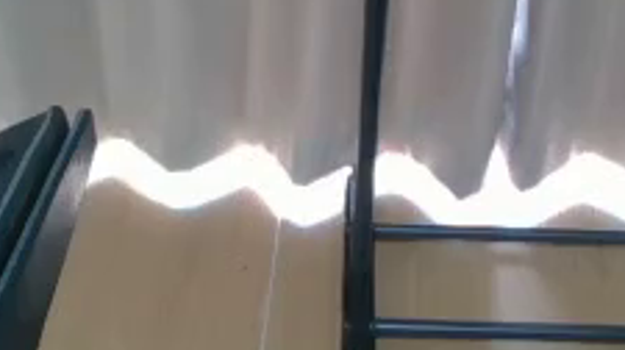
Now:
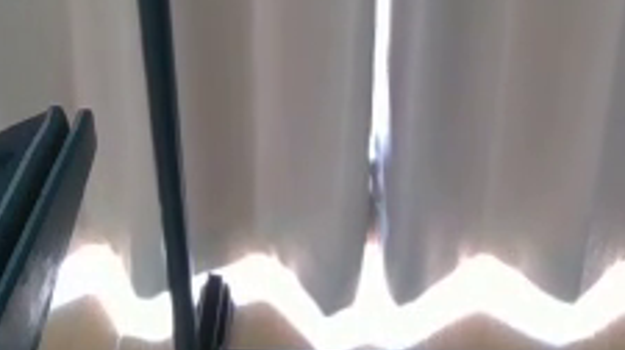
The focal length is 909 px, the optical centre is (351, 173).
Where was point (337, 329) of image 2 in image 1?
[466, 211]
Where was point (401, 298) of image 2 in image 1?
[522, 185]
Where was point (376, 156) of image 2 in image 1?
[512, 67]
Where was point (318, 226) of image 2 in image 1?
[454, 128]
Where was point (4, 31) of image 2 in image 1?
out of view
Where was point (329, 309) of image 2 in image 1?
[461, 194]
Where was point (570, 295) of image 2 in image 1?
out of view
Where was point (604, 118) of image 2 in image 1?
out of view
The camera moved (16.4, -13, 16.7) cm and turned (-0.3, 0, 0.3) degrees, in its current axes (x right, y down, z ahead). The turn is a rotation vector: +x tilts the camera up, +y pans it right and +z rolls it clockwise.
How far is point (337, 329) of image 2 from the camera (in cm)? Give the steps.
Same point in image 1: (466, 211)
Lens distortion: small
Without the rotation = (466, 211) rotated by (0.3, 0, -0.3) degrees = (466, 206)
Shift in x = 466 − 337 = 129 px
Pixels from centre = 466 − 351 = 115 px
Depth = (focal length × move right − pixels from centre × move ahead) ÷ shift = (909 × 16.4 − 115 × 16.7) ÷ 129 = (14907.6 − 1920.5) ÷ 129 = 12987.1 ÷ 129 = 100.7 cm
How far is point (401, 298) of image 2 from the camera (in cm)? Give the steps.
Same point in image 1: (522, 185)
Lens distortion: small
Without the rotation = (522, 185) rotated by (0.3, 0, -0.3) degrees = (522, 179)
Shift in x = 522 − 401 = 121 px
Pixels from centre = 522 − 351 = 171 px
Depth = (focal length × move right − pixels from centre × move ahead) ÷ shift = (909 × 16.4 − 171 × 16.7) ÷ 121 = (14907.6 − 2855.7) ÷ 121 = 12051.9 ÷ 121 = 99.6 cm
